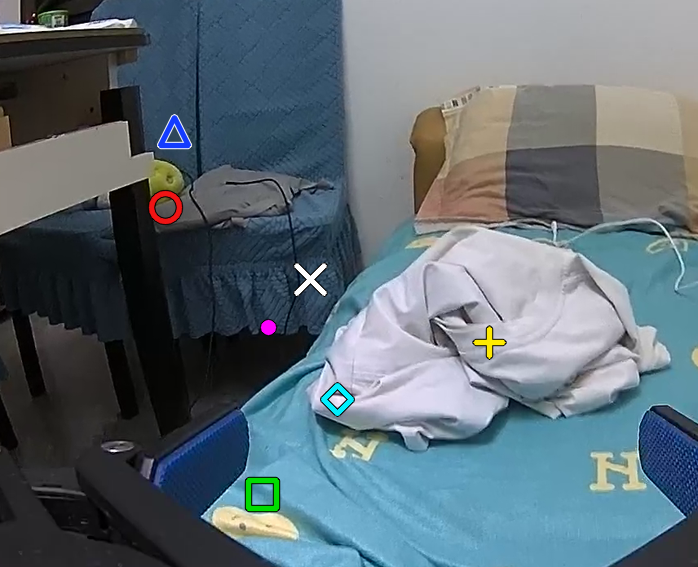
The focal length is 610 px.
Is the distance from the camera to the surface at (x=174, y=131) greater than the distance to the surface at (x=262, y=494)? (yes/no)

yes

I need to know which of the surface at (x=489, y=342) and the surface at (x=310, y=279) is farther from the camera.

the surface at (x=310, y=279)

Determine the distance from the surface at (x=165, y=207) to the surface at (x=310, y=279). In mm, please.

roughly 322 millimetres

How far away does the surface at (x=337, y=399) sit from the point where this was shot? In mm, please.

roughly 491 millimetres

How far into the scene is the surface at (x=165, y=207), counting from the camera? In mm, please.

roughly 1158 millimetres

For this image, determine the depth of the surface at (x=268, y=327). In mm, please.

roughly 1183 millimetres

